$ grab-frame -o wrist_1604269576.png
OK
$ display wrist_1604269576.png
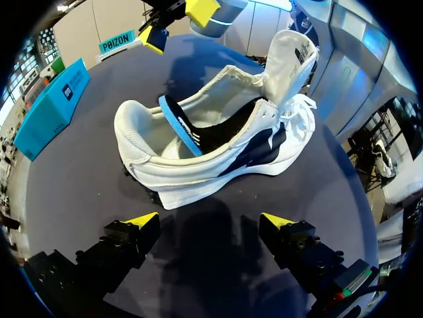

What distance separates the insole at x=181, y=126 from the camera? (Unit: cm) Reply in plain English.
It's about 9 centimeters away.
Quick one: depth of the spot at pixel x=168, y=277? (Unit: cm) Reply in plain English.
I'd say 12 centimeters.
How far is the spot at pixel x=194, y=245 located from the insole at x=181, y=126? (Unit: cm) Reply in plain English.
About 14 centimeters apart.
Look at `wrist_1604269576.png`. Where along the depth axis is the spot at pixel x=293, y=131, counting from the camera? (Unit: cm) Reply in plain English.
About 16 centimeters.
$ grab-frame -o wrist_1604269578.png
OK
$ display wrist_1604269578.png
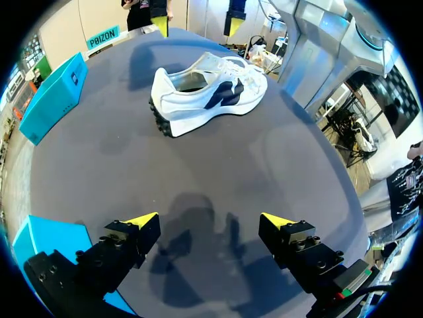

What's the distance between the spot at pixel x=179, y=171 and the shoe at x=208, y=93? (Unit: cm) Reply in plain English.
My estimate is 14 centimeters.
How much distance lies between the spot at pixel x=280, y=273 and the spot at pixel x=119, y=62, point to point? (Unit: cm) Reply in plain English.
Best guess: 86 centimeters.
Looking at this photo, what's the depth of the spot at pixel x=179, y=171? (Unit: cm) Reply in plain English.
Its depth is about 24 centimeters.
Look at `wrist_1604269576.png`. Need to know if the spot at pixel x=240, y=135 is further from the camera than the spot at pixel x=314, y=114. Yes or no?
no
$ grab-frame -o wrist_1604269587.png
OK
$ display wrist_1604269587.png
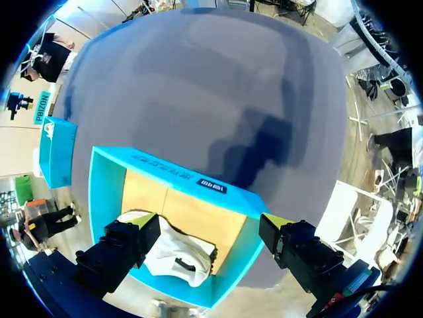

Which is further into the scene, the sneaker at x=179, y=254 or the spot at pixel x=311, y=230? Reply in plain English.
The sneaker at x=179, y=254, by depth.
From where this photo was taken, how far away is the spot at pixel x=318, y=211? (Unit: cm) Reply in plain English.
It's about 29 centimeters away.
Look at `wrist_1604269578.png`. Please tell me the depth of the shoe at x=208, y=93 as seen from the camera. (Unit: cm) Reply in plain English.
It's roughly 21 centimeters from the lens.
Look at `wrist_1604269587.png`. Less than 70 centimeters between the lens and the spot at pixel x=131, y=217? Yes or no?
yes
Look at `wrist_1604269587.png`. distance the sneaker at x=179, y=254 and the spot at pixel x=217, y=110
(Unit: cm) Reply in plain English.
About 35 centimeters, straight-line.
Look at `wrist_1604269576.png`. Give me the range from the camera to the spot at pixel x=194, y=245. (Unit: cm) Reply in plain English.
Somewhere near 15 centimeters.
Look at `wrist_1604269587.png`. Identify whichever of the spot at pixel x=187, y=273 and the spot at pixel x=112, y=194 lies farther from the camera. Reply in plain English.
The more distant is the spot at pixel x=112, y=194.
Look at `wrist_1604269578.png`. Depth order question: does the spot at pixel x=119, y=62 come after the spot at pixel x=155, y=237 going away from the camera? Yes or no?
yes
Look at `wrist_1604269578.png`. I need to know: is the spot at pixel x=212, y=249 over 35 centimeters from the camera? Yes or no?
no
